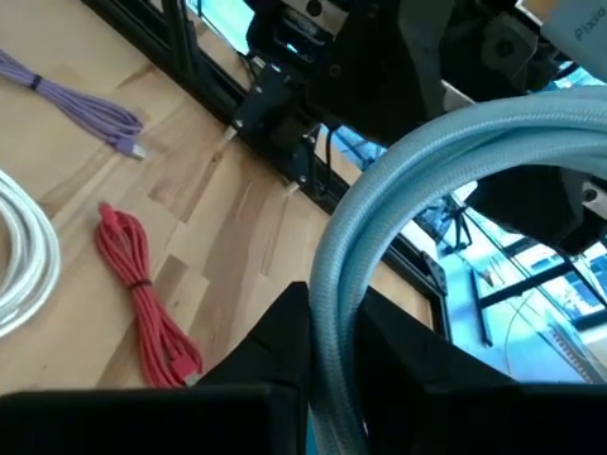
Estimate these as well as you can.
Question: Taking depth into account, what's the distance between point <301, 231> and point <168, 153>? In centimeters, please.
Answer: About 18.3 cm apart.

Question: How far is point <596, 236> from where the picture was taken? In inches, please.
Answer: Its depth is about 7.2 in.

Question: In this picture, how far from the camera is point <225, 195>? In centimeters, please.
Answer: It's roughly 44.1 cm from the lens.

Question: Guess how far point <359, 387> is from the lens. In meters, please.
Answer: I'd estimate 0.088 m.

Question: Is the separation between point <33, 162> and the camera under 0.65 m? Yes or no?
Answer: yes

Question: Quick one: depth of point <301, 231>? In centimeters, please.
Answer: 50.7 cm.

